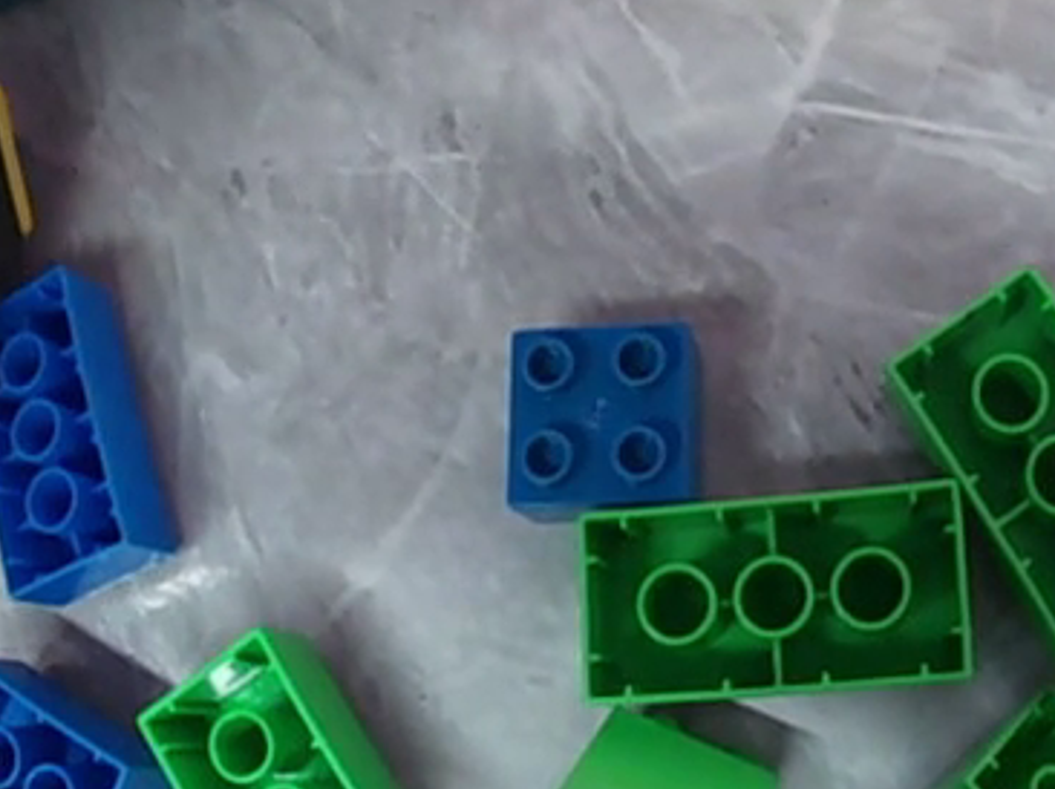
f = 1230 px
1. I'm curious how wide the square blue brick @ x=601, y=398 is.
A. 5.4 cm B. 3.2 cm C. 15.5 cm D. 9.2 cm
B
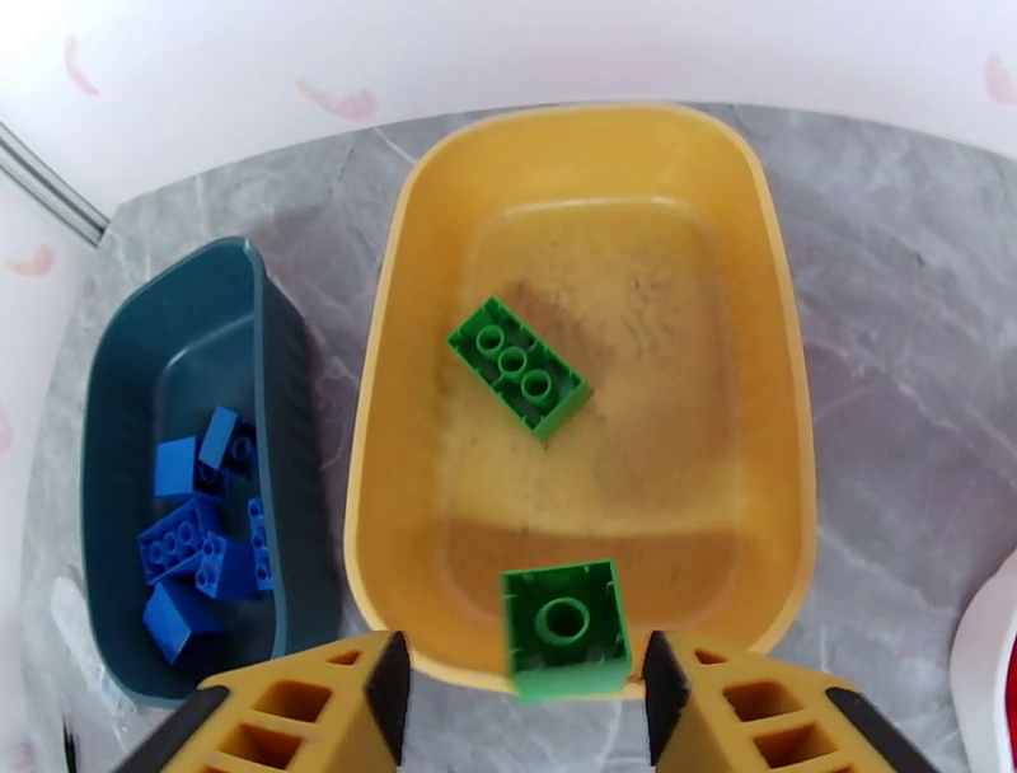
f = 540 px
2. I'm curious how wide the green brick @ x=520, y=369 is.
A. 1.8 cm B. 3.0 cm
B
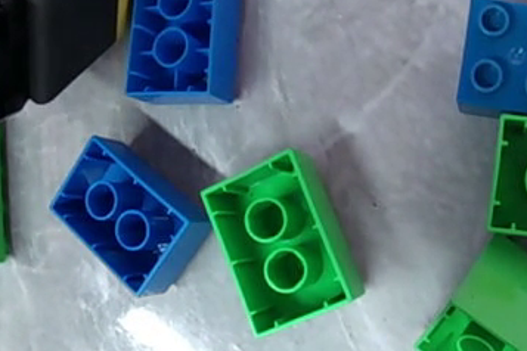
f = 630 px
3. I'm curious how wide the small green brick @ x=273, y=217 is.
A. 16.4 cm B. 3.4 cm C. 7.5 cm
B
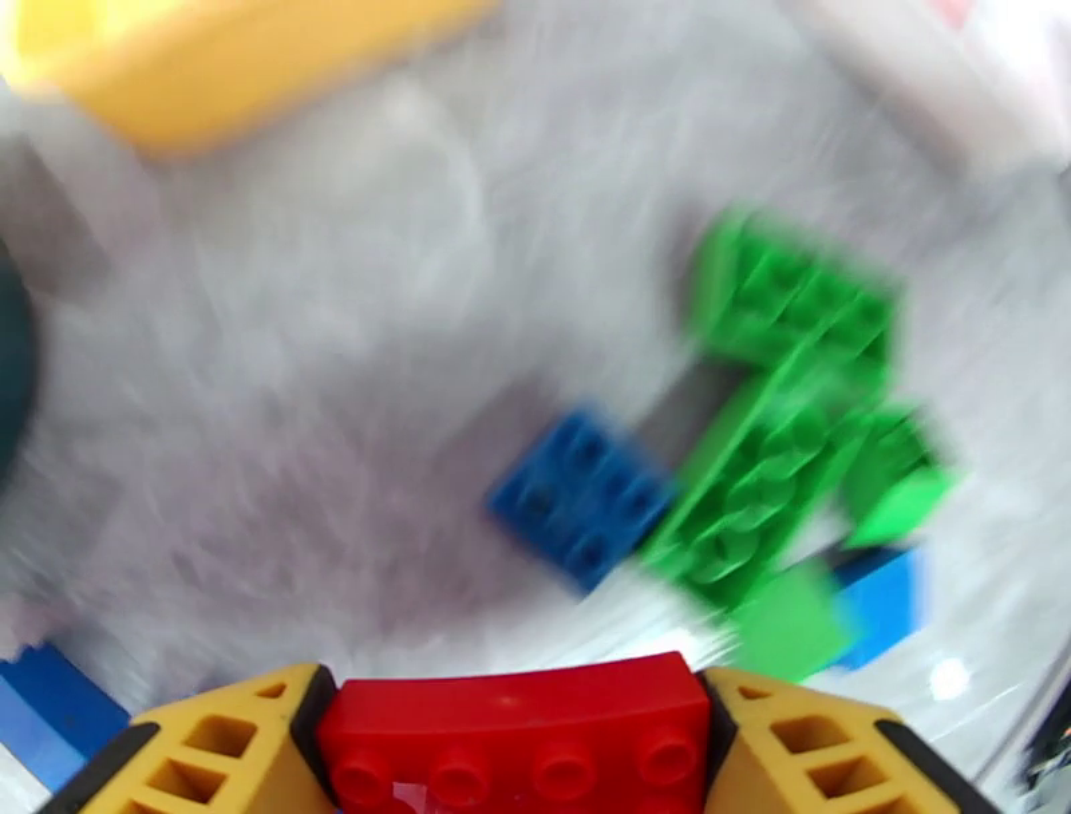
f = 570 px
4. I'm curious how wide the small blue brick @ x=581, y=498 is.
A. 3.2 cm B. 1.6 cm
A
